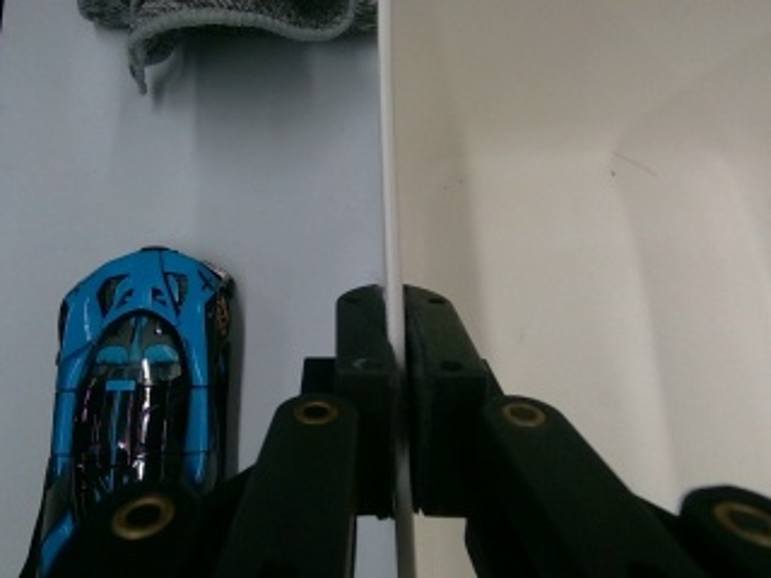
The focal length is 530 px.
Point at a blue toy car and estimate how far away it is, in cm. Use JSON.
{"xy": [143, 326], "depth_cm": 21.3}
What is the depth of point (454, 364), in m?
0.08
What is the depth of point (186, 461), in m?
0.20
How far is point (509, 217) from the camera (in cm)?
23.5
